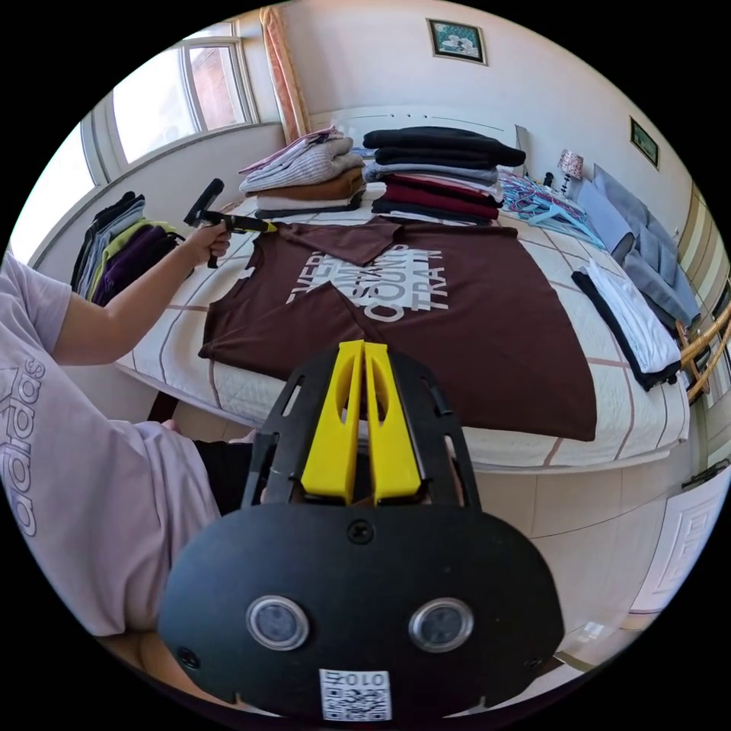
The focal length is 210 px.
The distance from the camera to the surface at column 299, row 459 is 2.6 in.
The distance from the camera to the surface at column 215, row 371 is 15.7 in.
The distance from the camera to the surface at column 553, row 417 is 10.9 in.
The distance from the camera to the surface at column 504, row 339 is 13.2 in.
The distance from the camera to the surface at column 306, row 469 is 2.5 in.
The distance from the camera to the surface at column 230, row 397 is 16.3 in.
